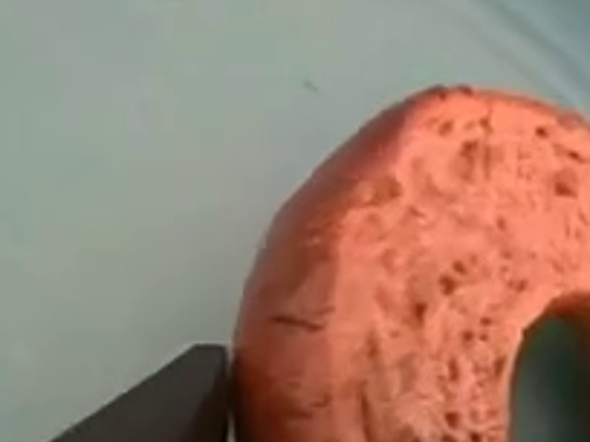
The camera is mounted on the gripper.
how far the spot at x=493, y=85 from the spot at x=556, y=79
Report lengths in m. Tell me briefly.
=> distance from the spot at x=493, y=85 to the spot at x=556, y=79 is roughly 0.013 m
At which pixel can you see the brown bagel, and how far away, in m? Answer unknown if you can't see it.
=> x=472, y=429, 0.101 m
